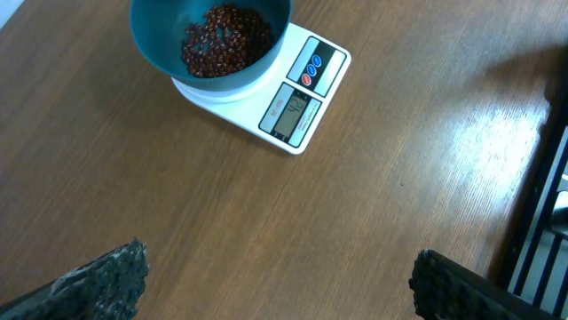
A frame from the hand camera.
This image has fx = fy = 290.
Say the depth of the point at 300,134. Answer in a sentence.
It's about 0.350 m away.
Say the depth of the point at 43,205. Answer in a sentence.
It's about 0.363 m away.
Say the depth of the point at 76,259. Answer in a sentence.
It's about 0.347 m away.
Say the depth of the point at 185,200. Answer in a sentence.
It's about 0.356 m away.
